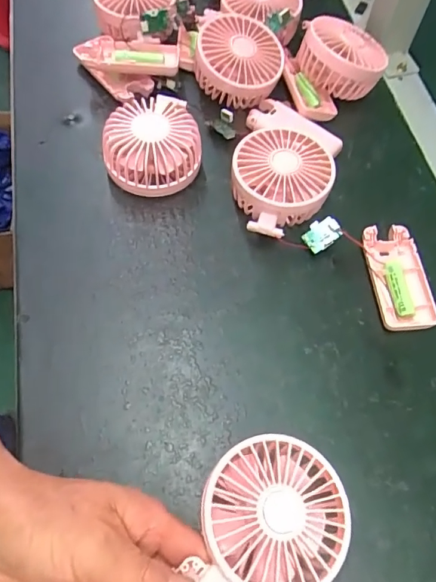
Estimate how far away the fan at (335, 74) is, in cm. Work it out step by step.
Endpoints: (353, 24), (310, 118)
True span ≈ 10.8 cm
Span in the image = √((353 - 310)² + (118 - 24)²) = 103 px
Focal length ≈ 450 px
Depth = focal length × true span / span in the image = 450 × 10.8 / 103 = 47.2 cm
